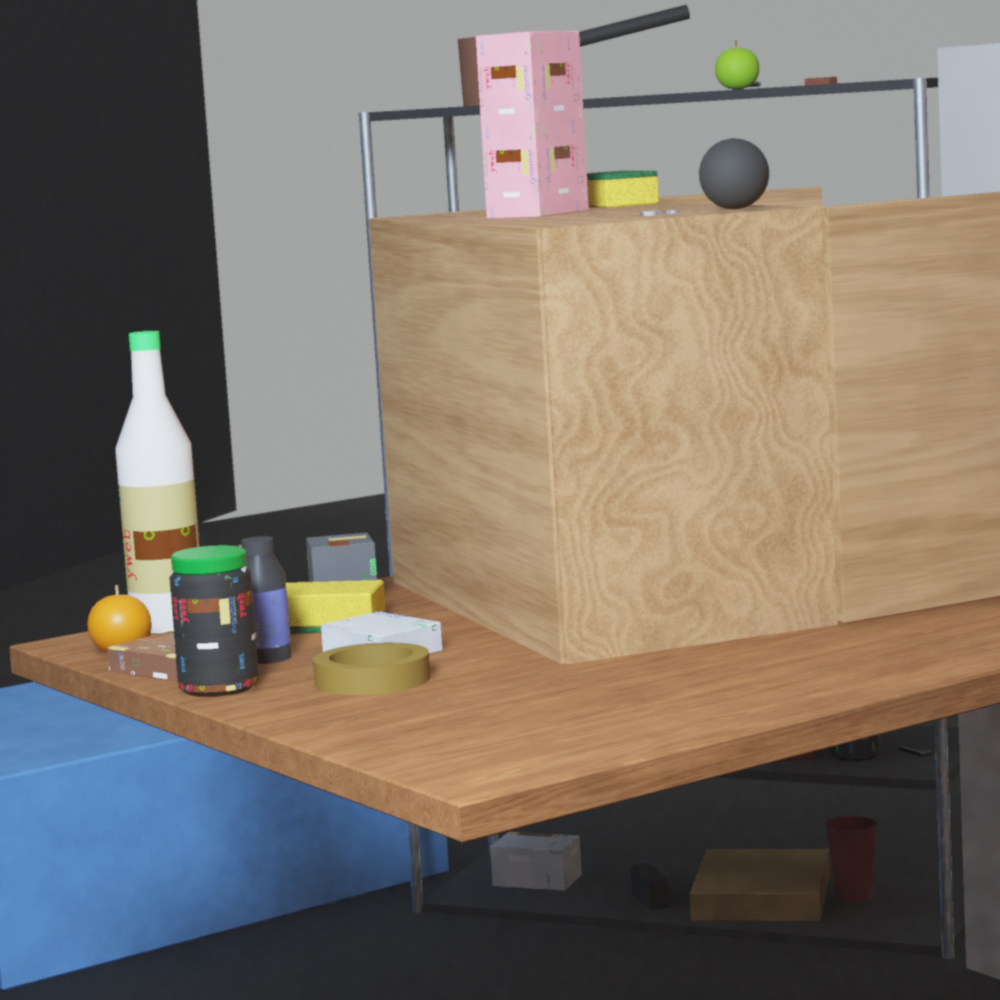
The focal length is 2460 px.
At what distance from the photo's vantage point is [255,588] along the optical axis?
2.309 meters

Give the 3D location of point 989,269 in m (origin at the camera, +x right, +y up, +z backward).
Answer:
(0.469, 0.221, -2.363)

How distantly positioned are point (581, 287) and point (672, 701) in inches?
15.24

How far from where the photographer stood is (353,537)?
8.502ft

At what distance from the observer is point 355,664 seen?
7.401 feet

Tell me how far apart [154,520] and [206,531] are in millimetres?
4845

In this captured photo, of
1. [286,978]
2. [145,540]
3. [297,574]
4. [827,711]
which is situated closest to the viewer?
[827,711]

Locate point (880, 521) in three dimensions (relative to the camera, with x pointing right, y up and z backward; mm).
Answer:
(361, -20, -2339)

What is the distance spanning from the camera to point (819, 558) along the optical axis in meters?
2.325

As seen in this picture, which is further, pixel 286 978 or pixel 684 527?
pixel 286 978

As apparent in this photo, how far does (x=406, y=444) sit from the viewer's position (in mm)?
2594

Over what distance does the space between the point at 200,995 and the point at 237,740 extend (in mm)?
1405

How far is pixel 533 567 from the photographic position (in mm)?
2285

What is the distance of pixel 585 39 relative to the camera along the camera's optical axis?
352.0 cm

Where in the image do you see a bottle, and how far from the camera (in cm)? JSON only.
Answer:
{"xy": [268, 601], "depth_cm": 231.3}

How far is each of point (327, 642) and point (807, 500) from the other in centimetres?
47.4

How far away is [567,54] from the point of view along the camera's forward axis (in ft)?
8.055

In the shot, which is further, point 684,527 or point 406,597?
point 406,597
